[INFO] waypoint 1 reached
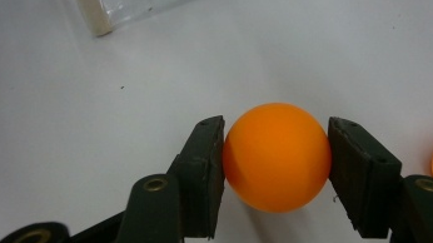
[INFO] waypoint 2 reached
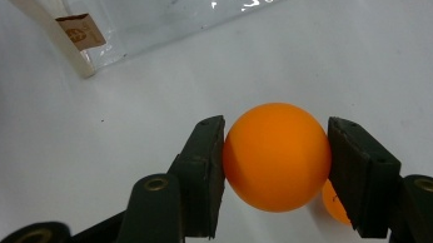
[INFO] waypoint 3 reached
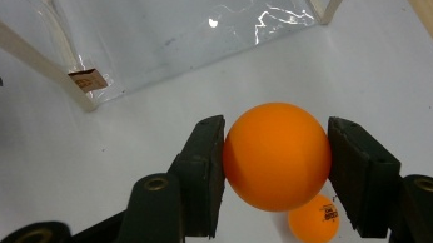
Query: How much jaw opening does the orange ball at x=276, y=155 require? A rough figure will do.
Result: ~3 centimetres
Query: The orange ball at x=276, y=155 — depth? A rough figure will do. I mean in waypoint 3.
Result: ~8 centimetres
